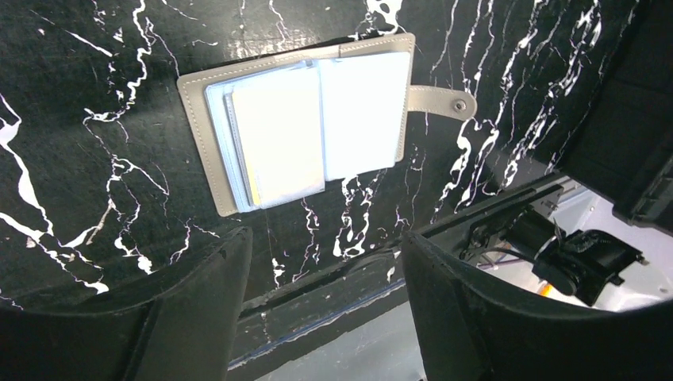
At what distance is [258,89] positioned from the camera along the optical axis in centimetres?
19.5

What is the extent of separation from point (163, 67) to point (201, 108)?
0.03m

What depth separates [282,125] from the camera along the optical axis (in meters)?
0.21

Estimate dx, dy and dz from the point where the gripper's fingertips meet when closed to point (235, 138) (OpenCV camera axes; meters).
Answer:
(-0.054, -0.050, 0.053)

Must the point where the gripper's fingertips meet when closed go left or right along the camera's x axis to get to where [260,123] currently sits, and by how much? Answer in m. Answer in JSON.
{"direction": "left", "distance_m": 0.039}

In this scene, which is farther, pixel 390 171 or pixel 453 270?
pixel 390 171

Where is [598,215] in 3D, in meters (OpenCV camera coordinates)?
(0.544, 0.044, 0.686)

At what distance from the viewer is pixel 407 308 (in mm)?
516

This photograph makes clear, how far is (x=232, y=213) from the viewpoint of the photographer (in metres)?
0.25

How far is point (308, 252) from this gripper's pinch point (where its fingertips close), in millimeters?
186

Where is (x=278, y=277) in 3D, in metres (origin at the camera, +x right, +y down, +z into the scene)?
(-0.050, 0.080, 0.330)

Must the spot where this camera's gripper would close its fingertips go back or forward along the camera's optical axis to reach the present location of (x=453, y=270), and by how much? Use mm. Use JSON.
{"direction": "back", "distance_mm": 54}

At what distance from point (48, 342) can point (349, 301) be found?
15.79 inches

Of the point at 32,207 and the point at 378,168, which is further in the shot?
the point at 378,168

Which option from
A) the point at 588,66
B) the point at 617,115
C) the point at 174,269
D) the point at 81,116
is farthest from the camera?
the point at 617,115

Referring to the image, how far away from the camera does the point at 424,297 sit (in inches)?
4.48

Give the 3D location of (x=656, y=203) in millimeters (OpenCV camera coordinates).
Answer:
(389, 11, 404)

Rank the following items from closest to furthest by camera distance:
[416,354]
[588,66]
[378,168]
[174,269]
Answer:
[174,269] < [378,168] < [588,66] < [416,354]

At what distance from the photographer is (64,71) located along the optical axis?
16.3cm

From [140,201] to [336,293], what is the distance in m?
0.25

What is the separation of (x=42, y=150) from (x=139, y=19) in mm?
85

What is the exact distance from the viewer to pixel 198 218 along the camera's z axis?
24.7cm

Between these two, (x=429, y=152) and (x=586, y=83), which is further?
(x=586, y=83)

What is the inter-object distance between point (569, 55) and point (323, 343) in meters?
0.44

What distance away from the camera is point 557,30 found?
325 millimetres

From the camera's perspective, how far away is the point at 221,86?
0.632ft

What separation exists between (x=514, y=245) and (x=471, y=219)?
10.6 centimetres
